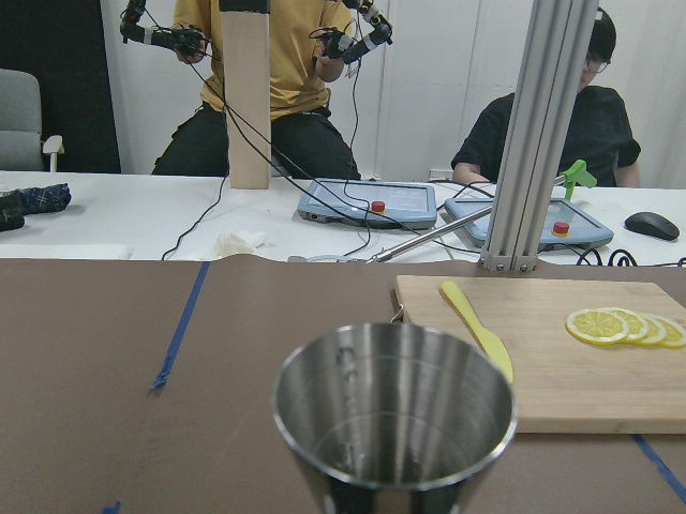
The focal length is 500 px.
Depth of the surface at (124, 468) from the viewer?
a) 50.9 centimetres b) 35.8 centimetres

b) 35.8 centimetres

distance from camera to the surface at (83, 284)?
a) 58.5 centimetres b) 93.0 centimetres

a) 58.5 centimetres

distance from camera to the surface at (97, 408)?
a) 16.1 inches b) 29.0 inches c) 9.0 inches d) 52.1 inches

a) 16.1 inches

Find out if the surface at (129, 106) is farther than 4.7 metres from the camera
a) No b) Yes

a) No

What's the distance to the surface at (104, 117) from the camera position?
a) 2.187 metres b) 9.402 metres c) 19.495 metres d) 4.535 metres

a) 2.187 metres

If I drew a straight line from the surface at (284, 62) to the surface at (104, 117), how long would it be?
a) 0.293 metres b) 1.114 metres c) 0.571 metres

b) 1.114 metres

